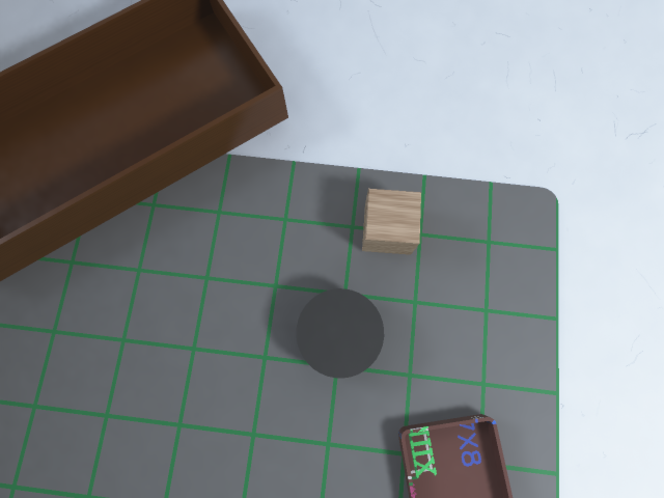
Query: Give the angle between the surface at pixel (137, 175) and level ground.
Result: 90 degrees
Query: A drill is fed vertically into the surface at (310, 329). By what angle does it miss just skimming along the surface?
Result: 90 degrees
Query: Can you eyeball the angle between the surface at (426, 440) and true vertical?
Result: 90 degrees
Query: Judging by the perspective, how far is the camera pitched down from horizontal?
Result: 77 degrees
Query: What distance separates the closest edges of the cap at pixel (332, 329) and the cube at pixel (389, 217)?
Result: 32 mm
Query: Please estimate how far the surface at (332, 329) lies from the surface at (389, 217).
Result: 80 mm
